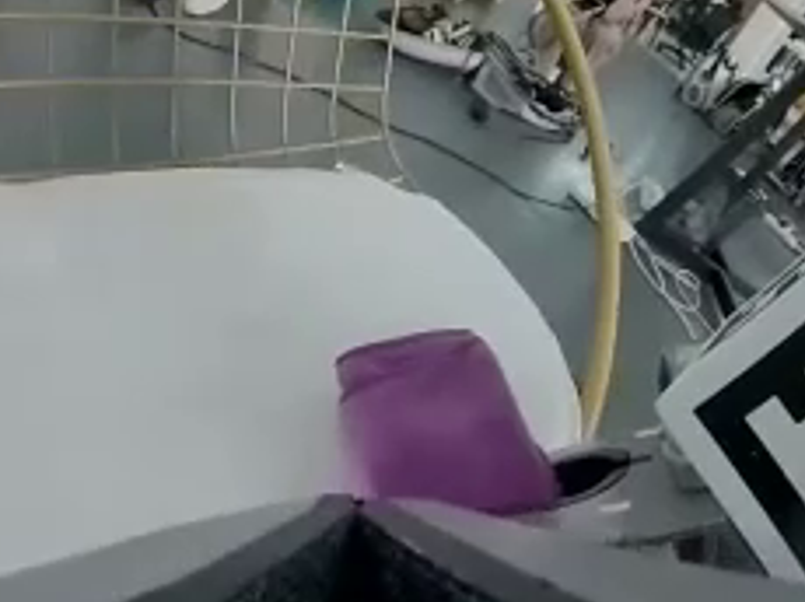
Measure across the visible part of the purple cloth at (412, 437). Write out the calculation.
Actual span ≈ 7.1 cm
Opposite edges: (350, 454), (519, 411)
Apparent span = √((519 − 350)² + (454 − 411)²) = 174 px
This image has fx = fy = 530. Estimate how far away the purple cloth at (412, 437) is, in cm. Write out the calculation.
Distance from the camera = focal length × actual span / apparent span = 530 × 7.1 / 174 = 21.6 cm
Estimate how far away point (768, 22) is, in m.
2.965
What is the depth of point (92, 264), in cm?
25.3
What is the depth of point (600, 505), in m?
0.148
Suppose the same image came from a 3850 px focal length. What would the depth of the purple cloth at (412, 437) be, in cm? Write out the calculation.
Distance from the camera = focal length × actual span / apparent span = 3850 × 7.1 / 174 = 157.1 cm
